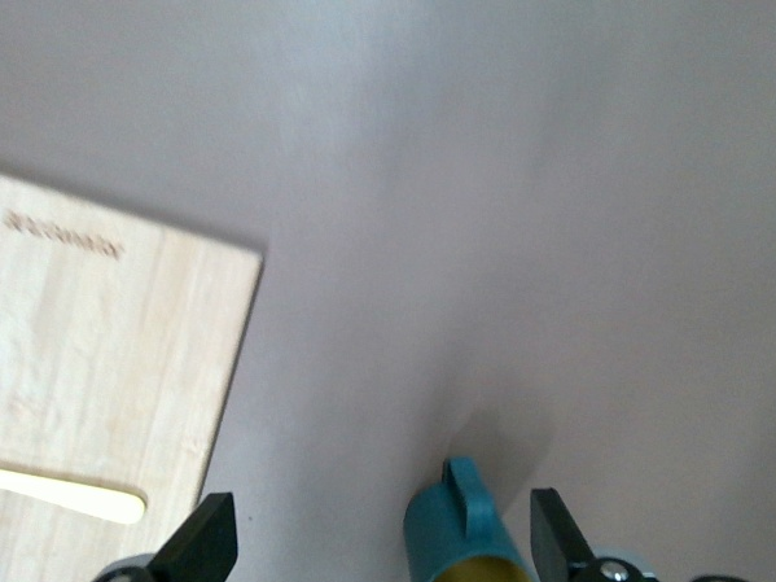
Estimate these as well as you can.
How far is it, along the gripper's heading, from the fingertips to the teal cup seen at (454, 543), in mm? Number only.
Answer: 142
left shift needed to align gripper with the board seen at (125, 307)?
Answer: yes
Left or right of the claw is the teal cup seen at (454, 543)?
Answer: right
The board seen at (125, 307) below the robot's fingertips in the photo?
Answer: no
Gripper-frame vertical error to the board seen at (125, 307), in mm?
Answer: up: 44
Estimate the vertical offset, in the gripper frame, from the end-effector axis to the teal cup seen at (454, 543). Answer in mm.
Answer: down: 104
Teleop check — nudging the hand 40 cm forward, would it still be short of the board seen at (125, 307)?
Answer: no
